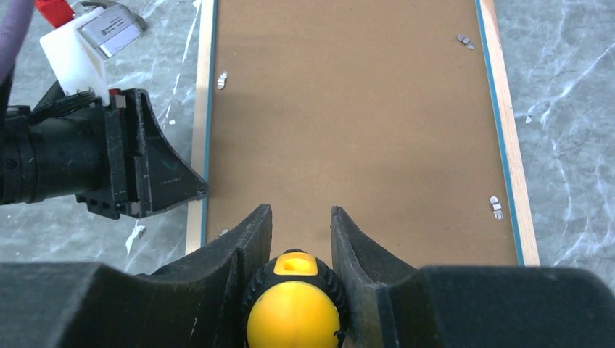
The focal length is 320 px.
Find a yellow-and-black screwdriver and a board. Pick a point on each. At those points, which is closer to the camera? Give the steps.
Yellow-and-black screwdriver: pixel (293, 302), depth ≈ 8.1 cm
Board: pixel (357, 119), depth ≈ 33.7 cm
Depths: 8.1 < 33.7
Closer to the camera: yellow-and-black screwdriver
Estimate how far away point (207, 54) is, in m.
0.363
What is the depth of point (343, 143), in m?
0.333
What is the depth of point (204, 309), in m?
0.056
